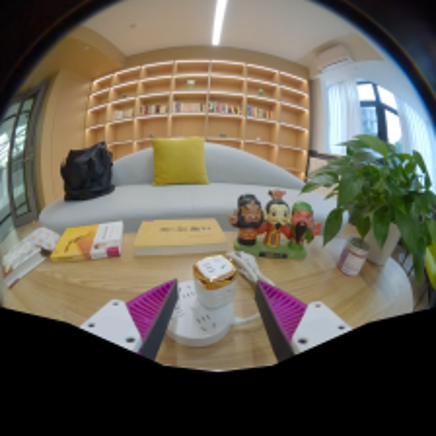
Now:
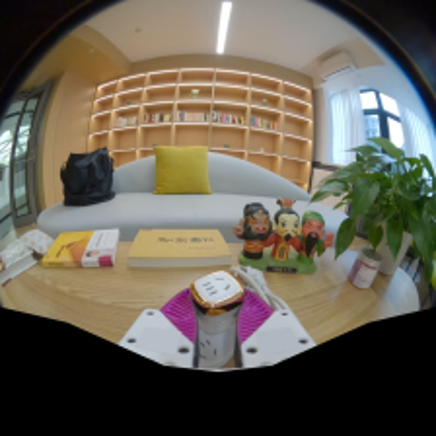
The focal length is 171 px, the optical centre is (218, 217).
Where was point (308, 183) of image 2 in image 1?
[304, 172]
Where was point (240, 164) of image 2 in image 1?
[236, 154]
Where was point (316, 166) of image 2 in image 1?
[312, 155]
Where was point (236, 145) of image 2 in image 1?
[232, 134]
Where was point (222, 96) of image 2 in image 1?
[218, 86]
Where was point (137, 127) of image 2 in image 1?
[133, 119]
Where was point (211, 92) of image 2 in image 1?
[207, 83]
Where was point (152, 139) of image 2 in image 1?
[149, 130]
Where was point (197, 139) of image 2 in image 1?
[193, 129]
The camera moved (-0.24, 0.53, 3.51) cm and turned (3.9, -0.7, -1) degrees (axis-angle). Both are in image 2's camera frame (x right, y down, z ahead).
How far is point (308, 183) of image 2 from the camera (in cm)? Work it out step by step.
In image 1: (304, 172)
Lens distortion: too large to triangulate
Estimated depth ≈ 257.2 cm
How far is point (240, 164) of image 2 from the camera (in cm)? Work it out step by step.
In image 1: (236, 154)
Lens distortion: small
Corrected for the turn = (236, 154) rotated by (-3.9, 0.7, 1) degrees = (239, 167)
Shift in y = 167 − 164 = 3 px, too small to triangulate
Estimated depth ≈ 127.8 cm
